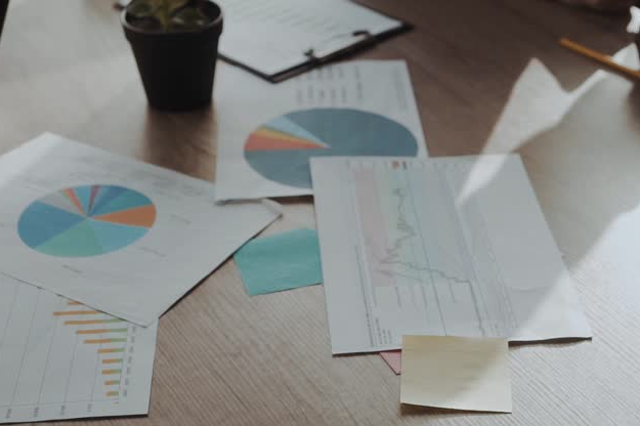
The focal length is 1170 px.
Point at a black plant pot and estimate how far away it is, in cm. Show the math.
Position in the image: (177, 61)
Opposite edges: (172, 111), (201, 1)
Size in pixels = √((201 - 172)² + (111 - 1)²) = 114 px
Physical size ≈ 10.3 cm
Depth = focal length × physical size / size in pixels = 1170 × 10.3 / 114 = 105.7 cm
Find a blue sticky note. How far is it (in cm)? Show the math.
Position in the image: (280, 262)
Opposite edges: (239, 271), (320, 253)
Size in pixels = √((320 - 239)² + (271 - 253)²) = 83 px
Physical size ≈ 6.5 cm
Depth = focal length × physical size / size in pixels = 1170 × 6.5 / 83 = 91.6 cm
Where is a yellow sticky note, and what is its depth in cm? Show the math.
Position in the image: (456, 373)
Opposite edges: (402, 367), (510, 379)
Size in pixels = √((510 - 402)² + (379 - 367)²) = 109 px
Physical size ≈ 7.7 cm
Depth = focal length × physical size / size in pixels = 1170 × 7.7 / 109 = 82.7 cm
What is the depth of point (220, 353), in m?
0.834
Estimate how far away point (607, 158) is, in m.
1.042
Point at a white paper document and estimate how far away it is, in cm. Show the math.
Position in the image: (438, 253)
Opposite edges: (317, 224), (573, 286)
Size in pixels = √((573 - 317)² + (286 - 224)²) = 263 px
Physical size ≈ 20.9 cm
Depth = focal length × physical size / size in pixels = 1170 × 20.9 / 263 = 93.0 cm
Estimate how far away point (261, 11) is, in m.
1.279
